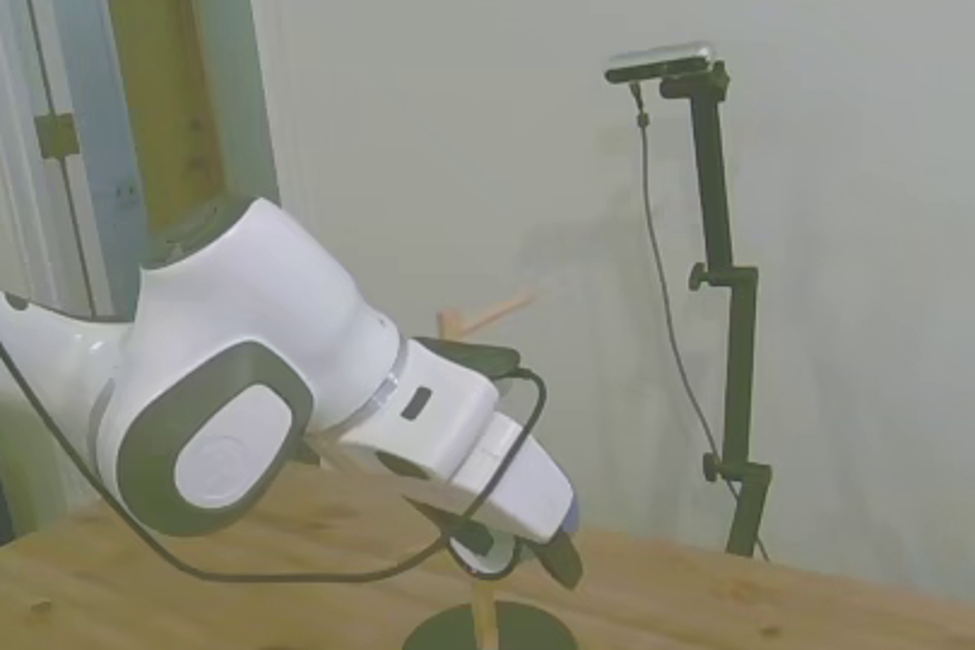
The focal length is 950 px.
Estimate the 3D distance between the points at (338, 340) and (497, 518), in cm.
14.7
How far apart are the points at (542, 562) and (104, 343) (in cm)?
30.7
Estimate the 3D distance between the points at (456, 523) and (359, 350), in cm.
21.5
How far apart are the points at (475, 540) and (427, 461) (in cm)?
21.5
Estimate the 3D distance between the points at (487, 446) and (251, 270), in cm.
16.1
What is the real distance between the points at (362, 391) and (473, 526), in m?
0.215
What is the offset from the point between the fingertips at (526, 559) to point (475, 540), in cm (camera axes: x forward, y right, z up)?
2.5, -3.3, 0.8
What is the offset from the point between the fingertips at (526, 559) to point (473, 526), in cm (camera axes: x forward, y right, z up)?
2.2, -3.5, 1.9
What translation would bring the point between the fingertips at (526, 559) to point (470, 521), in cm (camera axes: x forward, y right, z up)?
2.1, -3.7, 2.3
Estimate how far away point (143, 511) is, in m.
0.479
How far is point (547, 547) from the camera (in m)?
0.601
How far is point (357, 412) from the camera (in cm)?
53.0
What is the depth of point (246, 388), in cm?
47.7
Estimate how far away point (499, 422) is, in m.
0.526
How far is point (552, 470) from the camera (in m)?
0.536
